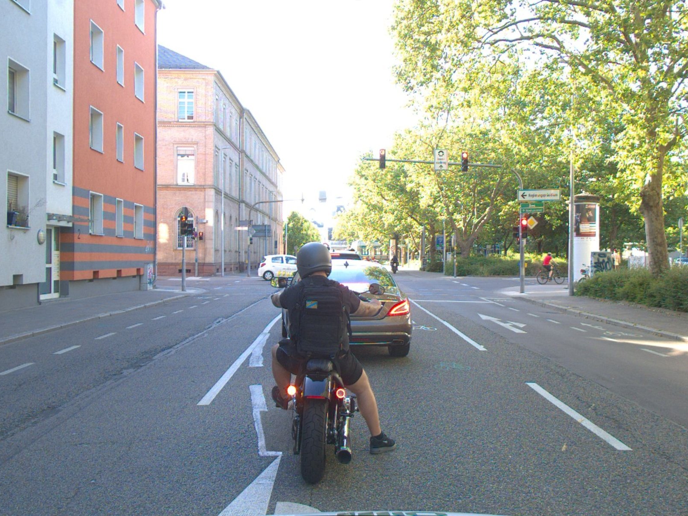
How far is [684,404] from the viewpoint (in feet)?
24.4

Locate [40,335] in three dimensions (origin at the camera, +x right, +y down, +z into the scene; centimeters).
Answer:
(-612, 149, 1414)

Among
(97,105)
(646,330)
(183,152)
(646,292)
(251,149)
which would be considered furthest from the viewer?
(251,149)

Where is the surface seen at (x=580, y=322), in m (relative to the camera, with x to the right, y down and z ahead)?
(5.85, 1.53, 17.12)

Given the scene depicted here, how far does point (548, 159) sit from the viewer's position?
5695cm

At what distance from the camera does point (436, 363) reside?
992 centimetres

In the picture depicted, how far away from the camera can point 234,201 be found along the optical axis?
57093mm

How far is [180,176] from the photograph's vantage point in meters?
48.8

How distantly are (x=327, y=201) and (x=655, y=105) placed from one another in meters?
32.9

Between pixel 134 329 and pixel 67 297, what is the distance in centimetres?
797

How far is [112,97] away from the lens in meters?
25.4

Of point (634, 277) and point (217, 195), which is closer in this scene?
point (634, 277)

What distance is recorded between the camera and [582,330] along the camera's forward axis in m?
15.1

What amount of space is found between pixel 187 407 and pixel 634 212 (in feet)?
70.2

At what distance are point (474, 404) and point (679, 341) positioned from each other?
8036 millimetres

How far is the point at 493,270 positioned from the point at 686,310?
1379 inches

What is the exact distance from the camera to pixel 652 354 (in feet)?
37.4

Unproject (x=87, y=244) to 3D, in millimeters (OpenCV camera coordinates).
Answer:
(-8451, -418, 23009)

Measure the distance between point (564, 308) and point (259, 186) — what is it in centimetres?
5468

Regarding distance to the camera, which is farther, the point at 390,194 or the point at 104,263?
the point at 390,194

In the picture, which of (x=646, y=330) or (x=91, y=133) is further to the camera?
(x=91, y=133)

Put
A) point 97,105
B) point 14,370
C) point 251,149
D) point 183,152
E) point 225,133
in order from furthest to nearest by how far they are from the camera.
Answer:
1. point 251,149
2. point 225,133
3. point 183,152
4. point 97,105
5. point 14,370

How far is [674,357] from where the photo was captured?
11100 mm
